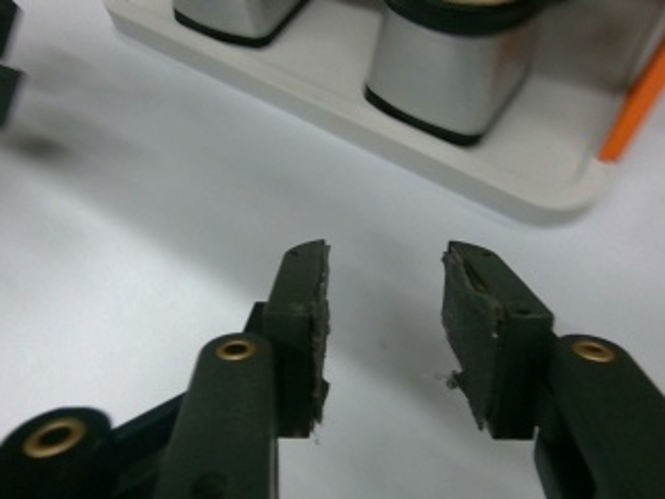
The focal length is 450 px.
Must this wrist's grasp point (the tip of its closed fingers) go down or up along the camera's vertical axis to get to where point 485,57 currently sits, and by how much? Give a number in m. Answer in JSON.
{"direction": "up", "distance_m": 0.066}

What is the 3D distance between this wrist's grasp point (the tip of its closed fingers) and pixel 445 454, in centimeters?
5.7

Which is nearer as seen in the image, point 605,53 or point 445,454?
point 445,454

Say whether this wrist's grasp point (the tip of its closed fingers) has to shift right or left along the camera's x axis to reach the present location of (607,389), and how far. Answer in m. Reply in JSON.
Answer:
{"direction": "right", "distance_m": 0.024}

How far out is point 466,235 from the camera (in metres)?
0.16

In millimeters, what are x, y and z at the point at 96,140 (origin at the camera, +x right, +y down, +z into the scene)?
(-97, -45, 189)

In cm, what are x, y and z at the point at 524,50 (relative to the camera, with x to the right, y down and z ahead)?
(6.9, -7.2, 16.0)

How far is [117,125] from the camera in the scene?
7.56 inches

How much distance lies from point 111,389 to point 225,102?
4.76 inches

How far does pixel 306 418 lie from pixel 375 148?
0.394 ft

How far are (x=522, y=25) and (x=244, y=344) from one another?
130mm

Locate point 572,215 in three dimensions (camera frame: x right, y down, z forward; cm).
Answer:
(8.3, -1.2, 15.3)

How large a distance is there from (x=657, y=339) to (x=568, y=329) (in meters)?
0.03

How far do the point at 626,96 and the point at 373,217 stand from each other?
110 millimetres

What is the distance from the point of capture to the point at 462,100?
0.493 ft

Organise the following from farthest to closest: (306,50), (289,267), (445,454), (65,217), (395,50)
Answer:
(306,50) → (65,217) → (395,50) → (445,454) → (289,267)

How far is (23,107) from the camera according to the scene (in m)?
0.20

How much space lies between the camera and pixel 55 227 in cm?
17.0

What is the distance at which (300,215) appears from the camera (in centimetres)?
16.6

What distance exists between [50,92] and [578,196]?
22.2cm

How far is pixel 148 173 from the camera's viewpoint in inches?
7.05

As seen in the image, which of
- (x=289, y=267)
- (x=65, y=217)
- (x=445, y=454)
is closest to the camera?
(x=289, y=267)

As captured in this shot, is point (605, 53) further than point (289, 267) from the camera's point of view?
Yes

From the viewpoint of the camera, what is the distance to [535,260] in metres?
0.15

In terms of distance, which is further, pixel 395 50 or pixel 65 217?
pixel 65 217

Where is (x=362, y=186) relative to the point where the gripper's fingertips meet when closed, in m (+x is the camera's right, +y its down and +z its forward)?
(-0.001, -0.030, 0.058)

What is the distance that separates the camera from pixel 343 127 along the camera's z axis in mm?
176
